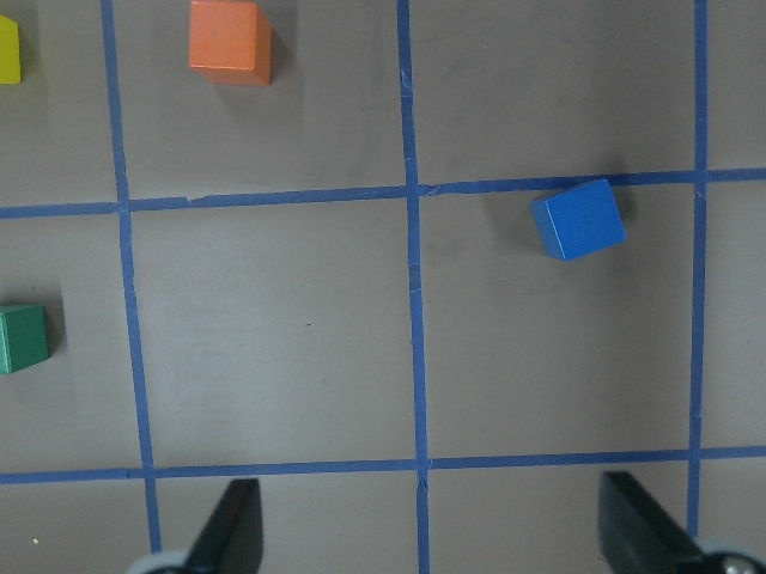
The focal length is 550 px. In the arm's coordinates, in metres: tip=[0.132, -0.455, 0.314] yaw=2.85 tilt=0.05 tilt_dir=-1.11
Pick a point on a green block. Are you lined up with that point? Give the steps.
Green block: at (22, 322)
Where the gripper would land: (414, 334)
Gap right in the image ≈ -0.322 m
Gap up in the image ≈ 0.020 m
Image right, in the arm's axes = (cos(yaw), sin(yaw)) = (cos(2.85), sin(2.85)) = (-0.958, 0.287)
Image up, in the arm's axes = (-sin(yaw), cos(yaw)) = (-0.287, -0.958)
Move = gap right × image right + gap up × image up = -0.322 × (-0.958, 0.287) + 0.020 × (-0.287, -0.958) = (0.303, -0.112) m
Goal = tip + move = (0.132, -0.455) + (0.303, -0.112) = (0.435, -0.567) m
Length of the move = √(0.303² + (-0.112)²) = 0.323 m
Lined up (within 0.02 m)? 0.323 ≥ 0.02, so no
